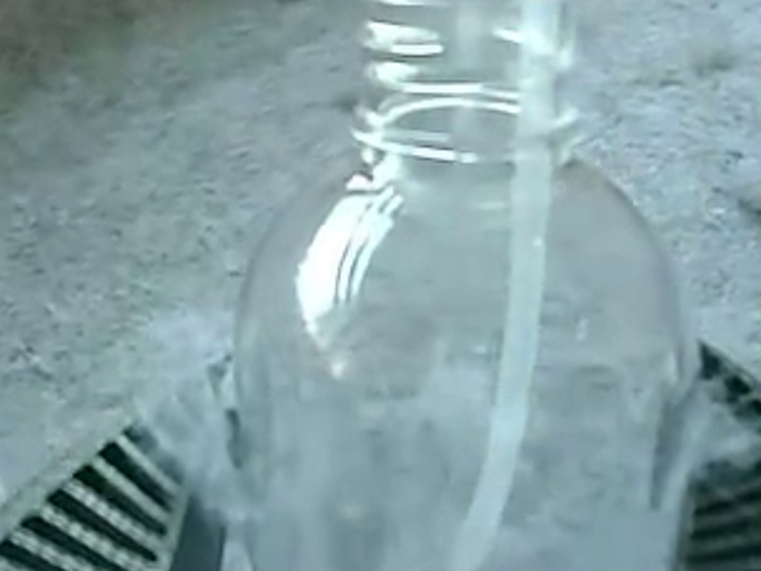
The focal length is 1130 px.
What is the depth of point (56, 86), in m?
0.46
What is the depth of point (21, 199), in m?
0.40
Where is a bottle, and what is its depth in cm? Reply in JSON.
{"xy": [459, 549], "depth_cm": 11.9}
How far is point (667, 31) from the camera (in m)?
0.48
